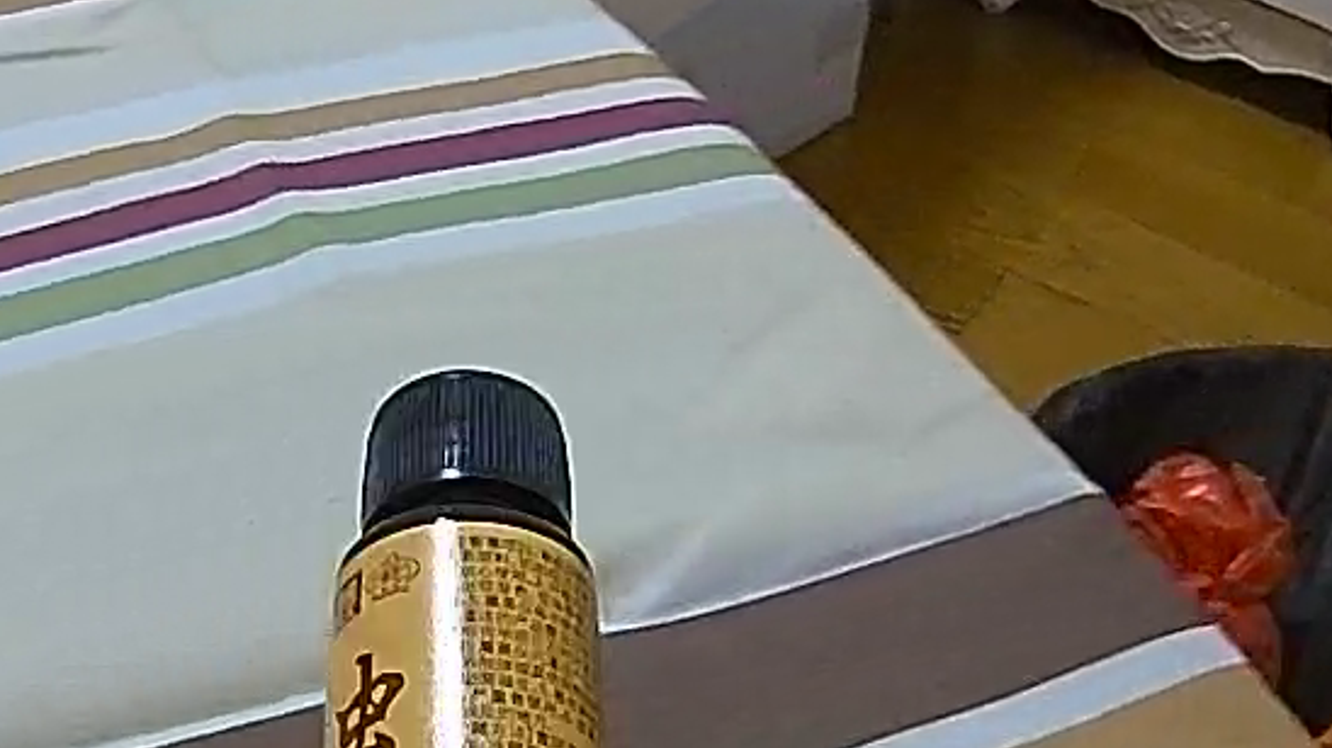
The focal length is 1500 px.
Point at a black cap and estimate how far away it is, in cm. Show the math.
Position in the image: (472, 433)
Endpoints: (368, 448), (565, 448)
Size in pixels = 565 - 368 = 197 px
True size ≈ 1.8 cm
Depth = focal length · true size / size in pixels = 1500 · 1.8 / 197 = 13.7 cm
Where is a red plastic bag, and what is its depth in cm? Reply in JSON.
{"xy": [1216, 530], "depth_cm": 33.6}
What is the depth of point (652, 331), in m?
0.243
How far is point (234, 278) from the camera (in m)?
0.254
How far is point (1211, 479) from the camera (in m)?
0.344
